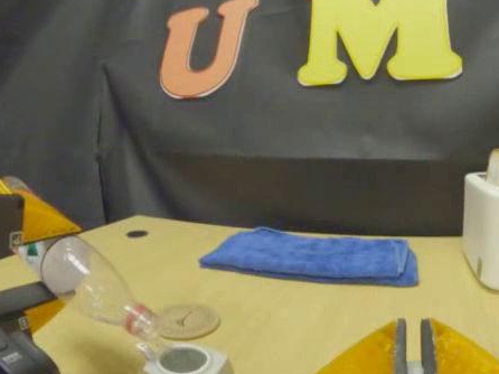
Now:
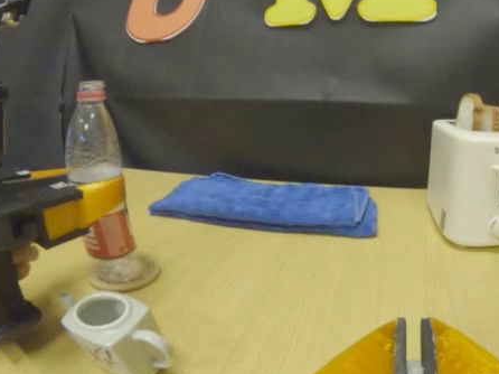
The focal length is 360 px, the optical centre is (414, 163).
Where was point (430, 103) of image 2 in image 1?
[461, 157]
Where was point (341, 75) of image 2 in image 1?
[376, 132]
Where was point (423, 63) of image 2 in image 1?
[452, 118]
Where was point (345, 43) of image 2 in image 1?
[377, 101]
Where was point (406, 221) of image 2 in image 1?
[445, 268]
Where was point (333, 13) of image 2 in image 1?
[364, 73]
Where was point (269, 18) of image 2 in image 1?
[302, 77]
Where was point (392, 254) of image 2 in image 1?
[433, 300]
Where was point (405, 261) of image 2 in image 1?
[446, 306]
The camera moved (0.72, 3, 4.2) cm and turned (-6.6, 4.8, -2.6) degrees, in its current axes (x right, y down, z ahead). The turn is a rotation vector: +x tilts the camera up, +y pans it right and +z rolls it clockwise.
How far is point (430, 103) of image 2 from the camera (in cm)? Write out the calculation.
Same point in image 1: (461, 157)
Lens distortion: too large to triangulate
Estimated depth ≈ 63.6 cm
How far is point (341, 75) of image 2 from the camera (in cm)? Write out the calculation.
Same point in image 1: (376, 132)
Lens distortion: too large to triangulate
Estimated depth ≈ 63.9 cm
